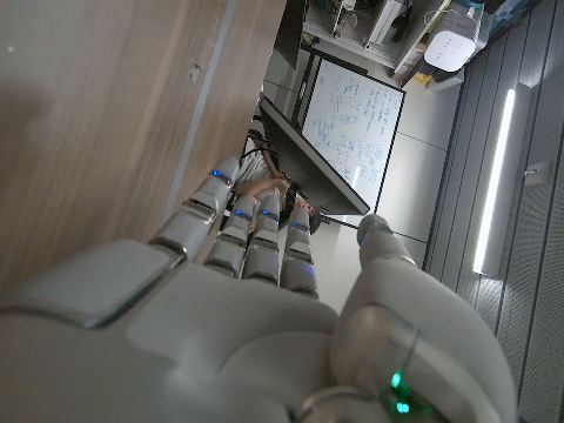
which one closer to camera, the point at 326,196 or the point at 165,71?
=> The point at 165,71.
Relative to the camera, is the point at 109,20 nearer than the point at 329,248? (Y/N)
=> Y.
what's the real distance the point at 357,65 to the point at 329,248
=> 1.64m.
